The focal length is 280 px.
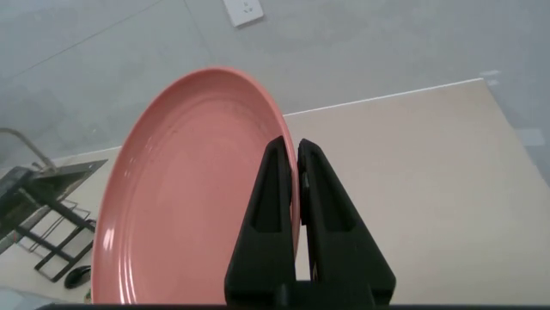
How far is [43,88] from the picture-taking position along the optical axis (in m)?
1.046

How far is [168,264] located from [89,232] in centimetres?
68.2

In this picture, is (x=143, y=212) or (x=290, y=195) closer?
(x=290, y=195)

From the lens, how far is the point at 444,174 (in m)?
0.428

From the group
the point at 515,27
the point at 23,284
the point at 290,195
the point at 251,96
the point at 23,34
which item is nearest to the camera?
the point at 290,195

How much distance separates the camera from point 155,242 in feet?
0.570

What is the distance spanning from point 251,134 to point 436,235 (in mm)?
327

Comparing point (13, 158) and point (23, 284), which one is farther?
point (13, 158)

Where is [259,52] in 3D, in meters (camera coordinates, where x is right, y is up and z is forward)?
(-0.034, 0.263, 0.710)

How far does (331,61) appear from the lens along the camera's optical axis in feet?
2.206

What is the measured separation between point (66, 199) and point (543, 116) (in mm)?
1362

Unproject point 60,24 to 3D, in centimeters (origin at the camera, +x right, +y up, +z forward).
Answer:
(-62.8, 39.4, 82.6)

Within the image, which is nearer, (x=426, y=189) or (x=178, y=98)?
(x=178, y=98)

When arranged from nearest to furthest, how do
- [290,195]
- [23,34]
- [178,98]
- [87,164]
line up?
1. [290,195]
2. [178,98]
3. [23,34]
4. [87,164]

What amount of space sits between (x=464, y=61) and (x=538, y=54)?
0.122 m

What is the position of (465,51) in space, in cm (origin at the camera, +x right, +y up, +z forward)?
(40.0, 21.9, 57.4)

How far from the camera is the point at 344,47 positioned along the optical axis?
2.108 ft

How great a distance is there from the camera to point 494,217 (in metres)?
0.348

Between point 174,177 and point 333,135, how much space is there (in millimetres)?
491

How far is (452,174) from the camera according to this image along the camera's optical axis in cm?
42.3

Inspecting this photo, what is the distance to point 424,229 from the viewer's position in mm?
371

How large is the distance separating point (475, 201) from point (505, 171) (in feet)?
0.237

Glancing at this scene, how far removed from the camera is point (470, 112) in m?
0.517
